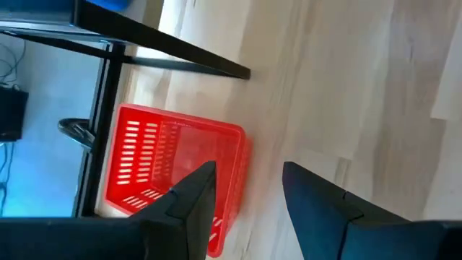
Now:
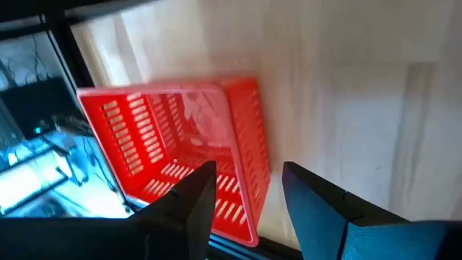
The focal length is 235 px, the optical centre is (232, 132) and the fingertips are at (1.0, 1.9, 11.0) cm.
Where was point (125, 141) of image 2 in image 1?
[128, 154]
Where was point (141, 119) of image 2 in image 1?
[147, 143]
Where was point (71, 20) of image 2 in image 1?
[127, 58]
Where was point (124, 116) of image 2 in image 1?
[138, 135]
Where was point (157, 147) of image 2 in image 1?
[147, 172]
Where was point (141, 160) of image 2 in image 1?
[131, 176]
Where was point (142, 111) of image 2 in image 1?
[151, 138]
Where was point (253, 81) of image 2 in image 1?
[252, 139]
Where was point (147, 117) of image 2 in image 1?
[152, 144]
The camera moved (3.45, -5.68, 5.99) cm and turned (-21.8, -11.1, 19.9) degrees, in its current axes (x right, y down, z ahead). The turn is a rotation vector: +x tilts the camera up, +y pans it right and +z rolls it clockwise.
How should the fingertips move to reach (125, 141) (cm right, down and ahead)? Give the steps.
Same point in image 1: (128, 154)
Lens distortion: small
Corrected for the turn = (128, 154) rotated by (21.8, 11.1, -19.9) degrees = (175, 91)
Disparity in x = 175 - 125 = 50 px
Pixels from centre = 175 - 232 = -57 px
Depth = (focal length × move right - pixels from centre × move ahead) / disparity = (235 × 3.45 - (-57) × 5.99) / 50 = (810.75 - (-341.43)) / 50 = 1152.18 / 50 = 23.0 cm
Right of the camera = (x - centre x) × depth / focal length = (125 - 232) × 23.0 / 235 = -10.5 cm
Down from the camera = (y - centre y) × depth / focal length = (141 - 132) × 23.0 / 235 = 0.9 cm
Offset = (right, down, depth) - fingertips = (-10.5, 0.9, 23.0) - (1.0, 1.9, 11.0) = (-11.5, -1.0, 12.0) cm
If I closed now, would that point be between the fingertips? no
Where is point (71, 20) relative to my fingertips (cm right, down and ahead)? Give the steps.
Same point in image 1: (127, 58)
Lens distortion: small
Corrected for the turn = (127, 58) rotated by (21.8, 11.1, -19.9) degrees = (128, -5)
Disparity in x = 128 - 71 = 57 px
Pixels from centre = 128 - 232 = -104 px
Depth = (focal length × move right - pixels from centre × move ahead) / disparity = (235 × 3.45 - (-104) × 5.99) / 57 = (810.75 - (-622.96)) / 57 = 1433.71 / 57 = 25.2 cm
Right of the camera ≈ -17.6 cm
Down from the camera ≈ -12.1 cm
Offset = (right, down, depth) - fingertips = (-17.6, -12.1, 25.2) - (1.0, 1.9, 11.0) = (-18.6, -14.0, 14.2) cm
If I closed now, would that point be between the fingertips? no
